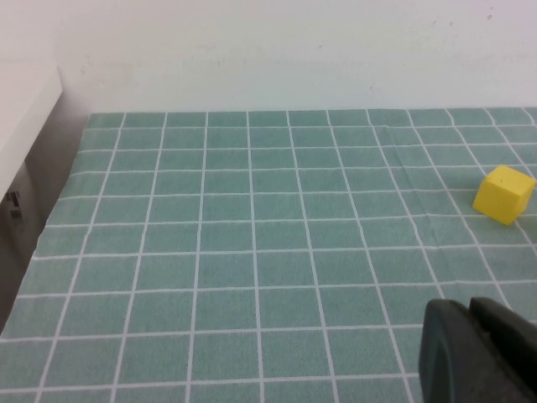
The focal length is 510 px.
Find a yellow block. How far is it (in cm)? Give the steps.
Position in the image: (504, 193)
Edges: (492, 217), (515, 171)
Span in the image = sqrt((515 - 492)^2 + (217 - 171)^2) = 51 px
Physical span: about 4.7 cm
Distance from the camera = focal length * physical span / span in the image = 510 * 4.7 / 51 = 47.0 cm
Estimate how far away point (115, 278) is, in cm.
40.8
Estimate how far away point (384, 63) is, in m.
0.60
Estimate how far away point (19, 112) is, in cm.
49.2
